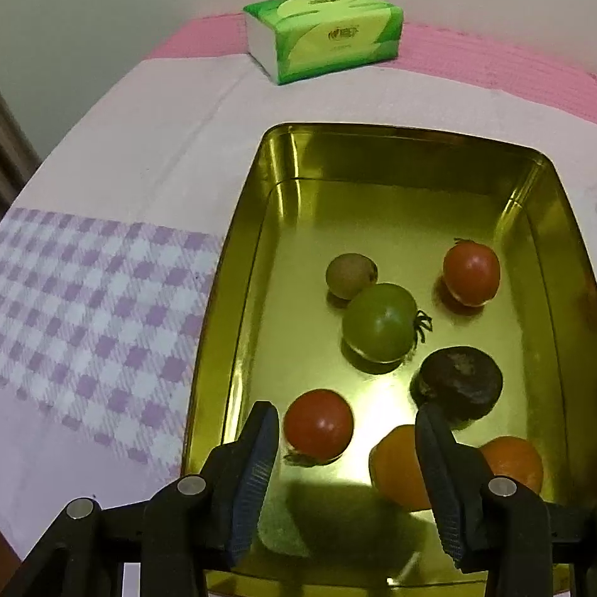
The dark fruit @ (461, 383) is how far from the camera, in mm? around 158 millimeters
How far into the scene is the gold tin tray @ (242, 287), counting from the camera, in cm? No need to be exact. around 19 centimeters
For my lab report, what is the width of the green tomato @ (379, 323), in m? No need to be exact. around 0.03 meters
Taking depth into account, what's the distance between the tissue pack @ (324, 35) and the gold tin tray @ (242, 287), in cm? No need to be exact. around 25 centimeters
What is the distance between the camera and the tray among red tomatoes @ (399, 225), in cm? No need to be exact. around 23 centimeters
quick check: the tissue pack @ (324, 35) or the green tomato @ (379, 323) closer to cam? the green tomato
